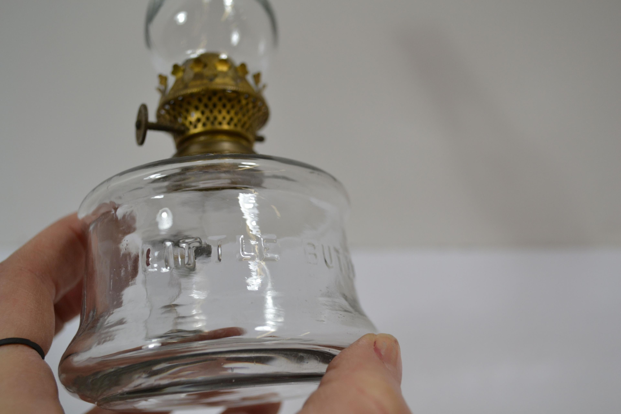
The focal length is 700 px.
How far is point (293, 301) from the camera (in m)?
0.162
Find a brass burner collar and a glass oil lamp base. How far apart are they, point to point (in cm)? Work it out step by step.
Brass burner collar: at (208, 107), depth ≈ 19.7 cm
Glass oil lamp base: at (212, 285), depth ≈ 16.1 cm
Offset across the image ≈ 4.6 cm
Depth offset = 19.7 - 16.1 = 3.6 cm
Total distance = √(offset across the image² + depth offset²) = √(4.6² + 3.6²) = 5.8 cm
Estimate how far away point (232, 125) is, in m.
0.197
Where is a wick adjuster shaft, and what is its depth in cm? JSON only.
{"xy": [152, 125], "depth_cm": 19.4}
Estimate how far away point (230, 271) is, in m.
0.163
